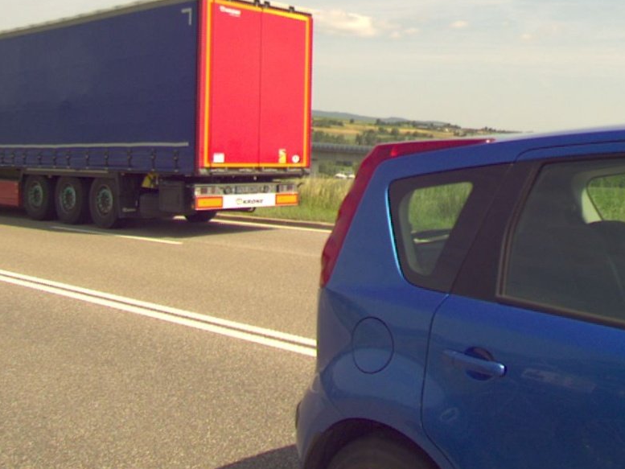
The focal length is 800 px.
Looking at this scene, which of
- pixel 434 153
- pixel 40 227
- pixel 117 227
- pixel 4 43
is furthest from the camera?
pixel 4 43

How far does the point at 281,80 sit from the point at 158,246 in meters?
3.29

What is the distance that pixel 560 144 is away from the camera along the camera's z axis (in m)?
2.74

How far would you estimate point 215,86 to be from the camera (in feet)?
41.2

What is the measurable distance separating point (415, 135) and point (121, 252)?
9900 mm

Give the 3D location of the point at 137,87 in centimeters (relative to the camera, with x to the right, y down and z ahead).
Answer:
(-306, -251, 1406)

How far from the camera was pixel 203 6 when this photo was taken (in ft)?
41.8

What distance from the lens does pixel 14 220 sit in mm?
17909

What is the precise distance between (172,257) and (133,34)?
485 cm

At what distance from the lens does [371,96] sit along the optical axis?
12974 mm

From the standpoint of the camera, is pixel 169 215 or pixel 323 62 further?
pixel 169 215

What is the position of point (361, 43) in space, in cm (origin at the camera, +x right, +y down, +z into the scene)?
(78, -299, 1270)

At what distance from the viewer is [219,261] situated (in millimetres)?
10879

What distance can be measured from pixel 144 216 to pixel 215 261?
388 cm

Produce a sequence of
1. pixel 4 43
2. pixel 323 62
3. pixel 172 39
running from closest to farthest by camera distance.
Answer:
pixel 323 62 < pixel 172 39 < pixel 4 43

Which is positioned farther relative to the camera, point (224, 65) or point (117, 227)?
point (117, 227)

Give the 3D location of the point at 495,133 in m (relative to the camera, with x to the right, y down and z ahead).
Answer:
(0.65, -0.34, 2.80)

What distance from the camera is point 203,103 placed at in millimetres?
12783

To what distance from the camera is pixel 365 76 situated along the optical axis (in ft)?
42.0

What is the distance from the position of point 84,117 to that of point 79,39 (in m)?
1.48

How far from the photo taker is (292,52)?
11.6m

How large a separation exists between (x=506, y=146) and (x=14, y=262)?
942 centimetres

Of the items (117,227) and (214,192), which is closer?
(214,192)
